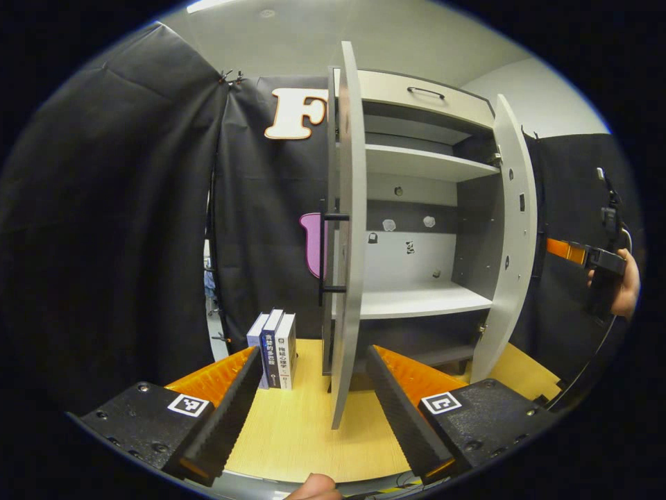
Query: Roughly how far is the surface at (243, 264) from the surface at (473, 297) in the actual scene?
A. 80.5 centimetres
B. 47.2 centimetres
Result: A
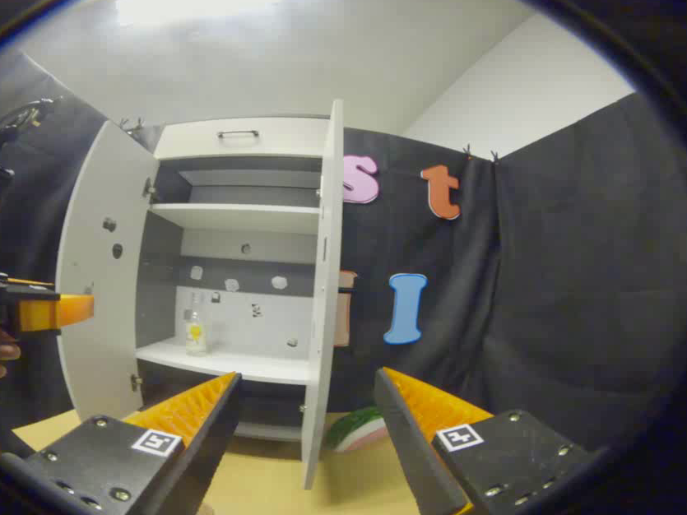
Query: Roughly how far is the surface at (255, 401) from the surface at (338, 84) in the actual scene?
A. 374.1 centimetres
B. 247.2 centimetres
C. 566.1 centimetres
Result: B
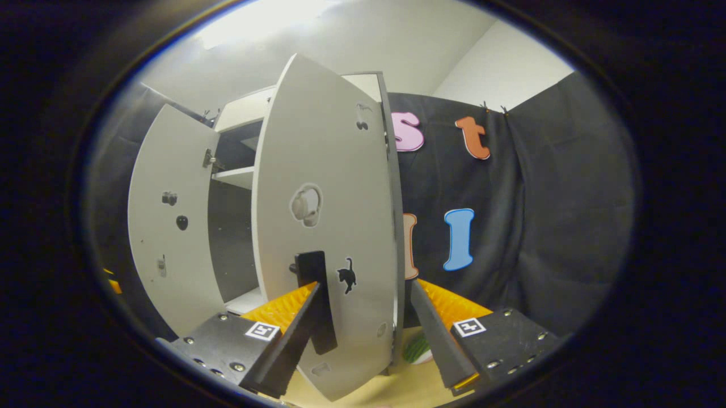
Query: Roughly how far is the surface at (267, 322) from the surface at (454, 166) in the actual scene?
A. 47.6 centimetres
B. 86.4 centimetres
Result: B
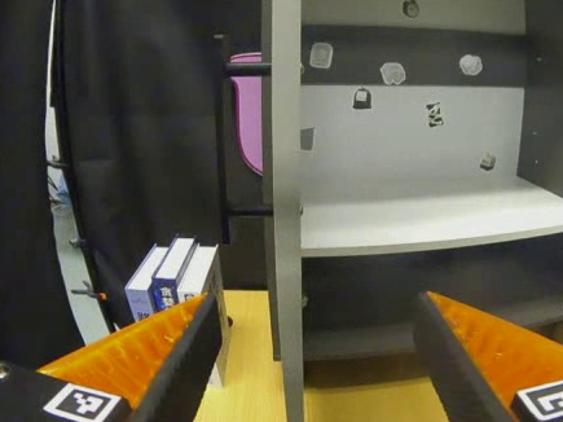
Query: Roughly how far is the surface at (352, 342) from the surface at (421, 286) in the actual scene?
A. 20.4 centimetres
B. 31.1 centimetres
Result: A
